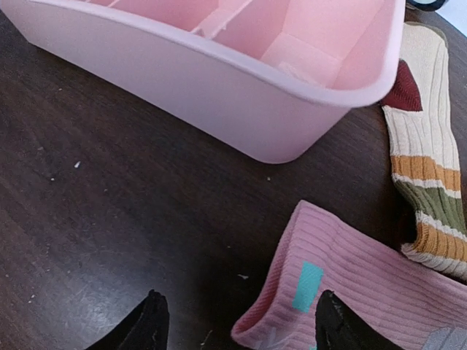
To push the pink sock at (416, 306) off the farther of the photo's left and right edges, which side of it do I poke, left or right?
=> Right
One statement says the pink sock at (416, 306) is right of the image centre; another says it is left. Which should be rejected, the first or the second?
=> The second
